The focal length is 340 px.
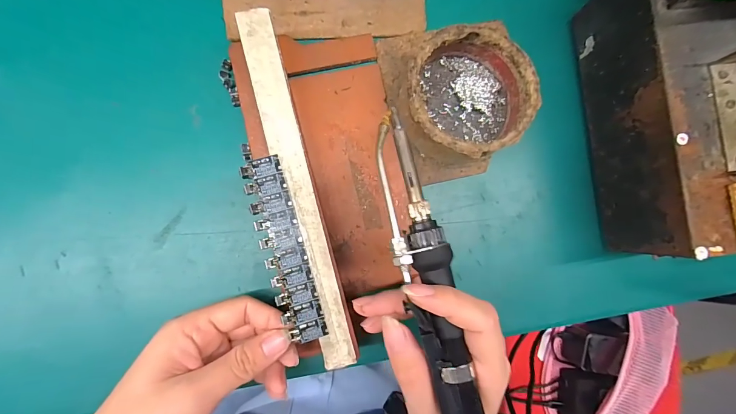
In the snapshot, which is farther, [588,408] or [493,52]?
[588,408]

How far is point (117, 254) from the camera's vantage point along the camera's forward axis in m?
0.233

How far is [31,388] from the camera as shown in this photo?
21.9cm

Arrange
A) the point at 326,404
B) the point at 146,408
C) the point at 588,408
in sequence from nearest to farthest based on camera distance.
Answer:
the point at 146,408
the point at 326,404
the point at 588,408

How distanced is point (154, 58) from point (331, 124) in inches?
5.22

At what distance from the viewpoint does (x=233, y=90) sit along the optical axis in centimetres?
24.0

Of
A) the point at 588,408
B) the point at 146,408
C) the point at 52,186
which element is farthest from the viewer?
the point at 588,408

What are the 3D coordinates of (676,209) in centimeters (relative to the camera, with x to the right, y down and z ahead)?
(17.6, 0.2, 19.6)

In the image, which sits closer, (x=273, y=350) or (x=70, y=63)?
(x=273, y=350)

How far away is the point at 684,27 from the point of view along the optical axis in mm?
196

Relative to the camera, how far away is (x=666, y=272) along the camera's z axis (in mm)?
267

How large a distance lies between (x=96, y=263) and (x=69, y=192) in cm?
5.2

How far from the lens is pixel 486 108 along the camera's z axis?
0.248m

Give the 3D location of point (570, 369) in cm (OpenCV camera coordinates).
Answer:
(30.4, 24.4, 51.7)

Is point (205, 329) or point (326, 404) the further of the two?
point (326, 404)

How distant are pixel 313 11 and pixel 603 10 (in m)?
0.198

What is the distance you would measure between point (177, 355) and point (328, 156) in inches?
5.76

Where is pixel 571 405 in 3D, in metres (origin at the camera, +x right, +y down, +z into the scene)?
(0.291, 0.283, 0.492)

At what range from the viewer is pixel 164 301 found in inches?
9.05

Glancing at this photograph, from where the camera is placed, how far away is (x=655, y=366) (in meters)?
0.468

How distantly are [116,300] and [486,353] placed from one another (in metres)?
0.233

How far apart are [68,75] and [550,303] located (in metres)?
0.373

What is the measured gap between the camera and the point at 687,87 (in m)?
0.194
